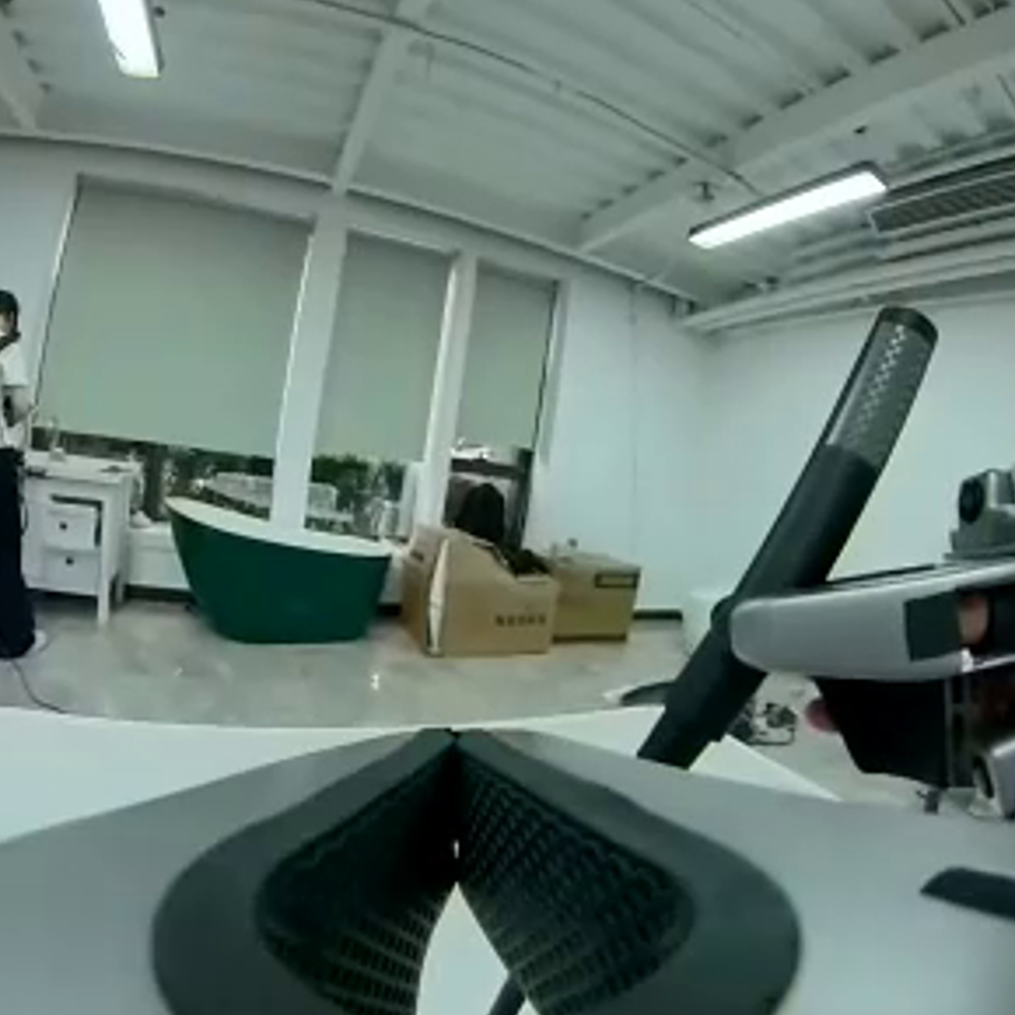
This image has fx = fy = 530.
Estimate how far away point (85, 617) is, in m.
2.361
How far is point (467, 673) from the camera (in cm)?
259.0
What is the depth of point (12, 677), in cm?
164.6
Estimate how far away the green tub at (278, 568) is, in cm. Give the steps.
True size ≈ 102.3 cm
Edge pixels: (180, 562), (375, 605)
Size in pixels = √((375 - 180)² + (605 - 562)²) = 200 px
Distance from the camera = focal length · true size / size in pixels = 530 · 102.3 / 200 = 271.1 cm
